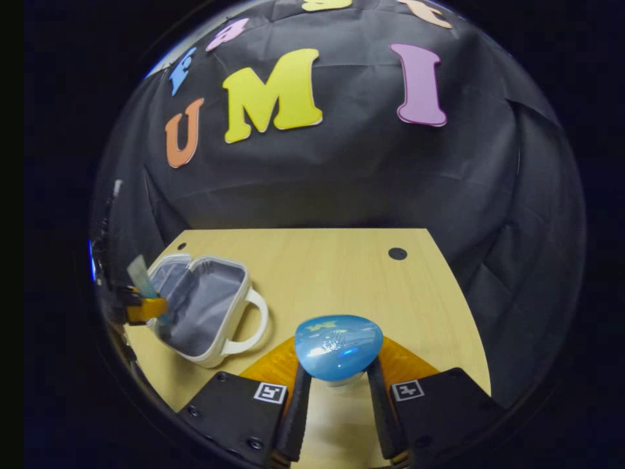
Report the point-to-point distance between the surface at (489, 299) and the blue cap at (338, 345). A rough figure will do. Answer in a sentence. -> It's about 99 cm.
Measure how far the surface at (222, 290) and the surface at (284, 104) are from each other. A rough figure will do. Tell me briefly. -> Roughly 62 cm.
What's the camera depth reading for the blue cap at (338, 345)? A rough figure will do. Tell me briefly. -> Depth: 9 cm.
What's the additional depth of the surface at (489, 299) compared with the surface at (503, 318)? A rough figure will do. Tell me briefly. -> 10 cm farther.
